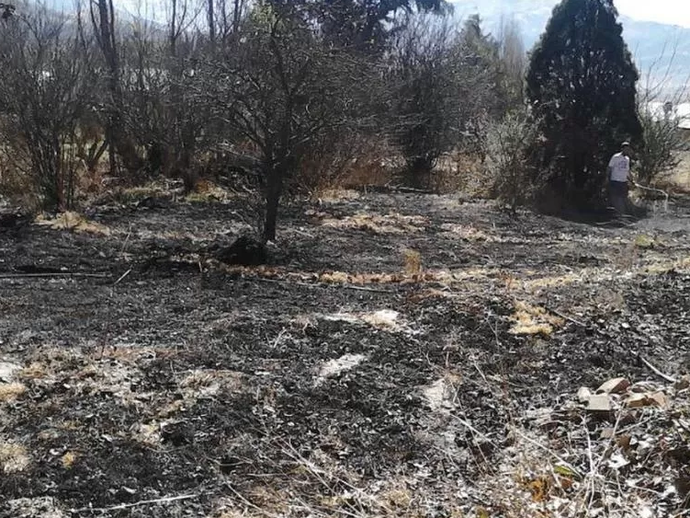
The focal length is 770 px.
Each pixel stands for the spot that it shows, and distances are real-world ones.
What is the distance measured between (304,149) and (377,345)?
8235 mm

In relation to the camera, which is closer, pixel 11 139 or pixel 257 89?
pixel 257 89

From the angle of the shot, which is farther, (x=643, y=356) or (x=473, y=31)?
(x=473, y=31)

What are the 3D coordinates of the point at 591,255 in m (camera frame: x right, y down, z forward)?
(3.04, -0.05, 9.54)

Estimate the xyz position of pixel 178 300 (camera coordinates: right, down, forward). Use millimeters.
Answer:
(-1430, 355, 6568)

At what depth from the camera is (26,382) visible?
4.52 m

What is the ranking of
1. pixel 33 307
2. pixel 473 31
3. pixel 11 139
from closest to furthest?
pixel 33 307 < pixel 11 139 < pixel 473 31

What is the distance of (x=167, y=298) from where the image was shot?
6.62m

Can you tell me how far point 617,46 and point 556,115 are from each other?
5.74 feet

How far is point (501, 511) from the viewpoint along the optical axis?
3.24m

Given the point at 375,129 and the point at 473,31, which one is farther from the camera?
the point at 473,31

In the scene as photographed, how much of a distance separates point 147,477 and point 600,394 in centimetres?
239

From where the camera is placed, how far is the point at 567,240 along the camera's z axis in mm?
11038

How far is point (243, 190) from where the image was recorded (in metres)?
11.4

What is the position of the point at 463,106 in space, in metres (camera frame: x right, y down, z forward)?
(3.01, -3.87, 19.53)

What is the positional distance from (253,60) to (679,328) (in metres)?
5.98

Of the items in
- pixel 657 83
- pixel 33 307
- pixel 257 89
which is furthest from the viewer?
pixel 657 83

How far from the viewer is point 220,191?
552 inches

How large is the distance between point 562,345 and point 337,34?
9.60m

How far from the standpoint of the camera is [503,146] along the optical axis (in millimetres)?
14529

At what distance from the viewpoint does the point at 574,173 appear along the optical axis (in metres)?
15.1

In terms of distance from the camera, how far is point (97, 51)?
48.5ft

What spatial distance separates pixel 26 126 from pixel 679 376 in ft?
32.0
